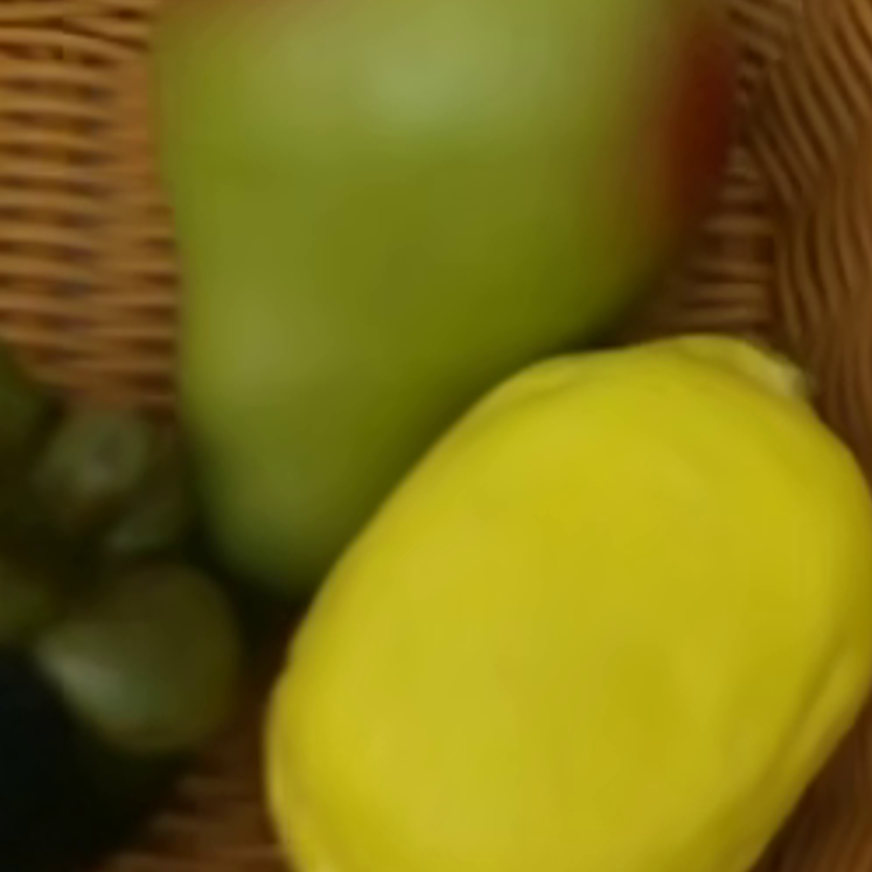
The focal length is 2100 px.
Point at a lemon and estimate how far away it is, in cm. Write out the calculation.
Position in the image: (576, 670)
Endpoints: (362, 535), (780, 824)
Size in the image = √((780 − 362)² + (824 − 535)²) = 508 px
Physical size ≈ 5.8 cm
Distance from the camera = focal length × physical size ÷ size in the image = 2100 × 5.8 ÷ 508 = 24.0 cm
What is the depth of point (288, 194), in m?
0.25
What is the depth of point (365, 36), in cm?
24.9
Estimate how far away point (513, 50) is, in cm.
24.8
